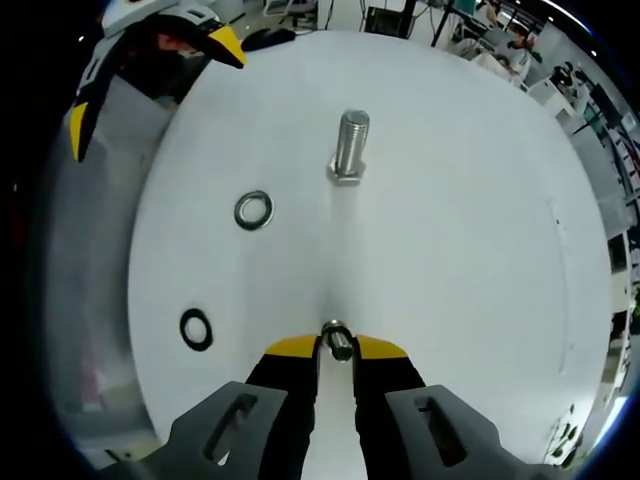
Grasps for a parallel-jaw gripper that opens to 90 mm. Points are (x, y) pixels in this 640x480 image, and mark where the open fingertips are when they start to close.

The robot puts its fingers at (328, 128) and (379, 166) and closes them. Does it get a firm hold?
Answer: Yes

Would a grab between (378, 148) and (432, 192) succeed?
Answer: No

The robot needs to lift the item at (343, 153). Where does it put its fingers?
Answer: [[319, 158], [382, 141]]

